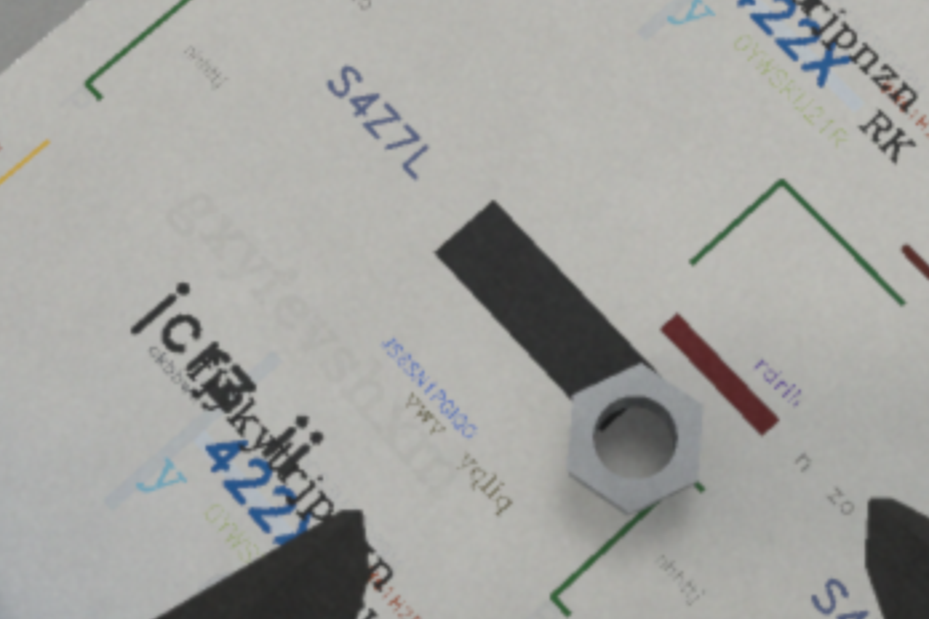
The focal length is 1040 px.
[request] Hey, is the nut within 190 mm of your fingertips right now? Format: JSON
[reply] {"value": true}
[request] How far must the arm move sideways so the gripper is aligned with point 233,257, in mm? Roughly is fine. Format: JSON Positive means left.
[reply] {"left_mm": 101}
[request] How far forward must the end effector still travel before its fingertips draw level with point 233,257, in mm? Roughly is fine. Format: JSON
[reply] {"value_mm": 121}
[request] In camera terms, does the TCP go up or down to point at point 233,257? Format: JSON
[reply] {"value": "up"}
